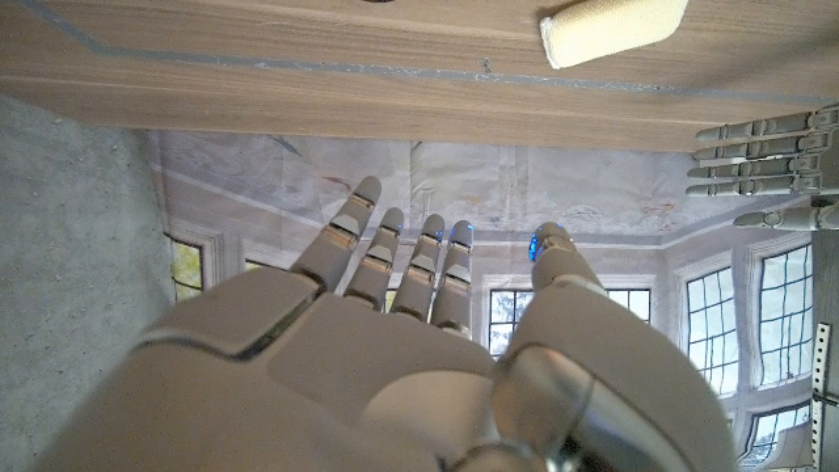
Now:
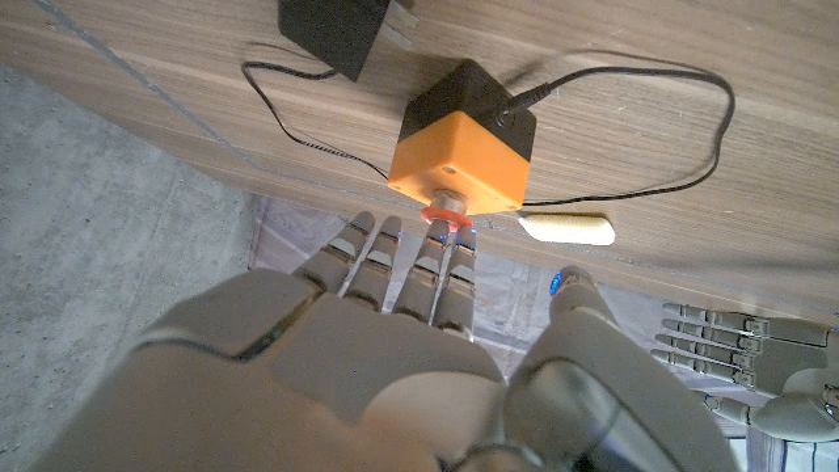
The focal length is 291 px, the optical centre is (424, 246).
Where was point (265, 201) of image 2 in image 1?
[156, 136]
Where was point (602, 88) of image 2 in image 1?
out of view
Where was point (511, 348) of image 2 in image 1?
[512, 243]
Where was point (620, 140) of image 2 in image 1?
out of view
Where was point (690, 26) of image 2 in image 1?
out of view
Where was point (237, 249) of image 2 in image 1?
[144, 216]
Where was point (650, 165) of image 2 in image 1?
out of view
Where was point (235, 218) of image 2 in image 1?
[122, 173]
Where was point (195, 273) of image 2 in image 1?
[86, 257]
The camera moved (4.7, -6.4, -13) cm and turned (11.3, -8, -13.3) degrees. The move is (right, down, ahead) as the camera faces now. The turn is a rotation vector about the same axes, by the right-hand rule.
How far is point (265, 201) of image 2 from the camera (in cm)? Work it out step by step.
In image 1: (156, 136)
Lens distortion: small, but non-square pixels can throw off triangulation
Depth ≈ 78.1 cm
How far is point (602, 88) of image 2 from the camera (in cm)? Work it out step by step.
In image 1: out of view, so can't triangulate
Depth ≈ 17.1 cm
